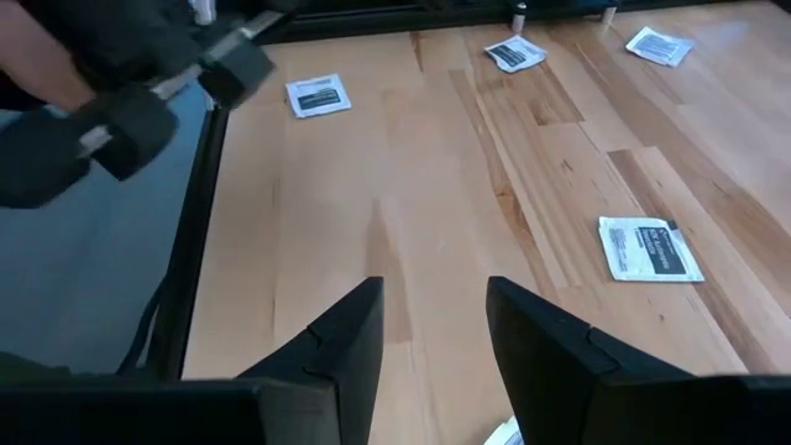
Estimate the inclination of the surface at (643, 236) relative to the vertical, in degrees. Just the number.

90

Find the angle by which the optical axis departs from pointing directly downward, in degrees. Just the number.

37

